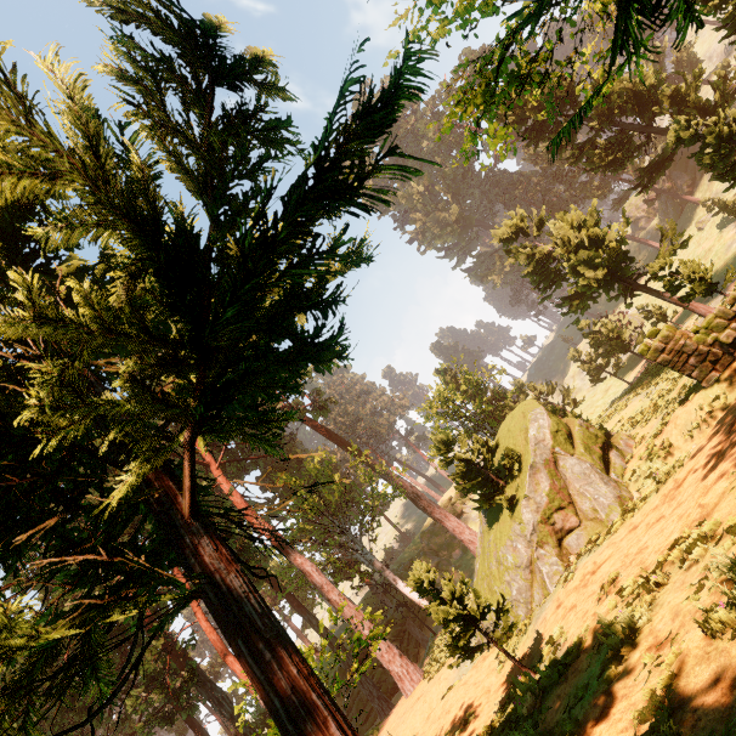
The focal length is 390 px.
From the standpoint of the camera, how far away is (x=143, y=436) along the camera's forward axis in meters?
2.58

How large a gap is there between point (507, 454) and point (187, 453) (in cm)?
1484

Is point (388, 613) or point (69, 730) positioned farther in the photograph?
point (388, 613)

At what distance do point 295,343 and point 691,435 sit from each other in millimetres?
13781

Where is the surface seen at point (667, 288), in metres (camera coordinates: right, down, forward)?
(12.53, -3.32, 16.26)

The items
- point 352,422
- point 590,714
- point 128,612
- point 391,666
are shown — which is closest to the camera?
point 128,612

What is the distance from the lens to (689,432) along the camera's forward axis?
1198 cm

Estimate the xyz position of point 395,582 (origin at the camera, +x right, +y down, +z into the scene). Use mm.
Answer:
(2032, 15976, 28774)

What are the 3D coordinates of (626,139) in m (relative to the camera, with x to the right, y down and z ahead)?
(18.91, -16.76, 28.59)

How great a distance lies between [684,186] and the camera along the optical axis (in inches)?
2121

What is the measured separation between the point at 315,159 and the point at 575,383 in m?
62.6

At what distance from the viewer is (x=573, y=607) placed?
374 inches

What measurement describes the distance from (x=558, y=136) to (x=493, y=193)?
7145cm

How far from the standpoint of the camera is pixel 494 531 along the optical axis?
50.9ft

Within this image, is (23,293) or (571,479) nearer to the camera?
(23,293)

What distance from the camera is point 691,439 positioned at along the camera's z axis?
38.5 feet

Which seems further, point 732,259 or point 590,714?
point 732,259

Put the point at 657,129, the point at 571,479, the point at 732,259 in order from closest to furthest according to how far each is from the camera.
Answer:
the point at 571,479
the point at 657,129
the point at 732,259

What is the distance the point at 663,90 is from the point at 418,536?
50.5 m

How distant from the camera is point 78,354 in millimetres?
1892

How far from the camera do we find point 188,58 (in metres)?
2.09

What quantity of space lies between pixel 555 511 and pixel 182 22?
49.5 feet

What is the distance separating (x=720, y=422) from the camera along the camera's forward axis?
958cm
